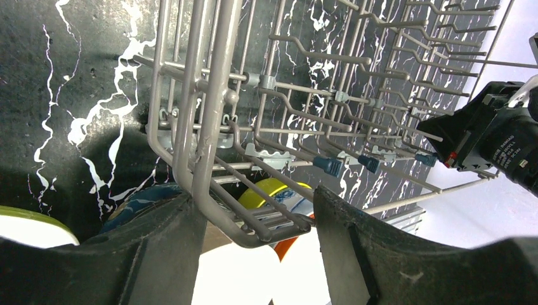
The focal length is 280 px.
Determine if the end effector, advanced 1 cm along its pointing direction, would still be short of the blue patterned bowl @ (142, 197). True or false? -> True.
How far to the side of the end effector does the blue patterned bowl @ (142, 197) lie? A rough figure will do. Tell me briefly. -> 9 cm to the left, more or less.
